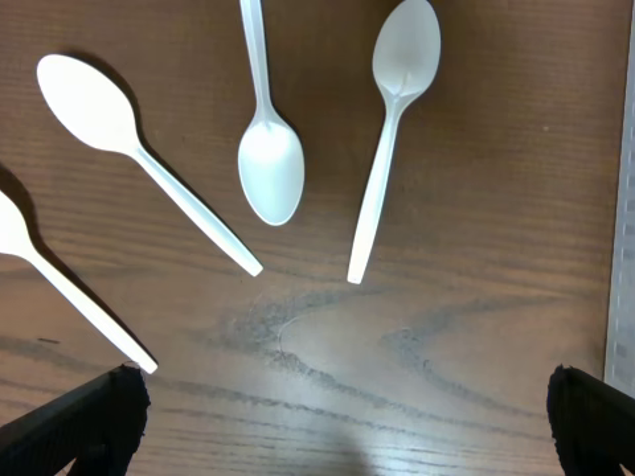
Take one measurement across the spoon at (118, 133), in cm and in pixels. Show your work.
Real span ≈ 17.2 cm
Endpoints: (43, 58), (257, 272)
Apparent span = sqrt((257 - 43)^2 + (272 - 58)^2) = 303 px
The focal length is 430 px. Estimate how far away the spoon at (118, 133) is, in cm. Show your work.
Distance = focal length * real span / apparent span = 430 * 17.2 / 303 = 24.4 cm
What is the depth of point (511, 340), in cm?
25.6
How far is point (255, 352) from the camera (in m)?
0.260
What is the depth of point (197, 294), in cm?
25.9
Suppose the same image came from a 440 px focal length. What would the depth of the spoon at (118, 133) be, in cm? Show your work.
Distance = focal length * real span / apparent span = 440 * 17.2 / 303 = 25.0 cm
